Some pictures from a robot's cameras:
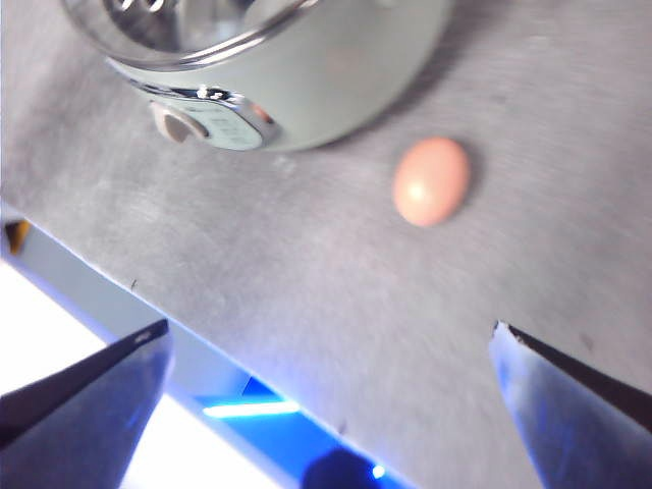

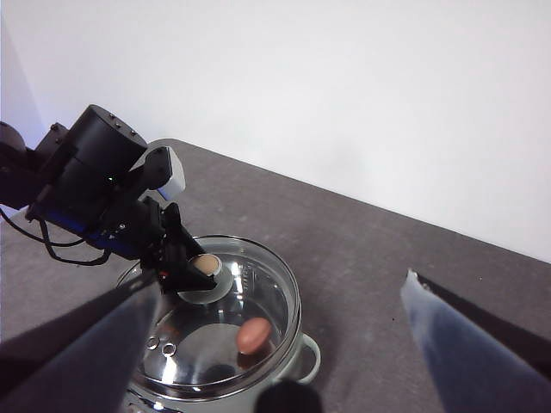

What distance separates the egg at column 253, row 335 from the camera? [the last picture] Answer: Around 0.512 m
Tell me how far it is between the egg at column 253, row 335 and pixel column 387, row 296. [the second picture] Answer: Around 0.289 m
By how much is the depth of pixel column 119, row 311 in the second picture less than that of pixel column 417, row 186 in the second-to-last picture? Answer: 0.192 m
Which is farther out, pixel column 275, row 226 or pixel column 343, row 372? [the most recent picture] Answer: Pixel column 275, row 226
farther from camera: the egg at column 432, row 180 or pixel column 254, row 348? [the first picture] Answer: Pixel column 254, row 348
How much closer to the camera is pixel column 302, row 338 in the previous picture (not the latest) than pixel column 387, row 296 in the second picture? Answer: 0.356 m
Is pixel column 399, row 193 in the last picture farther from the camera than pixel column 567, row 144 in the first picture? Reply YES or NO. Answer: YES
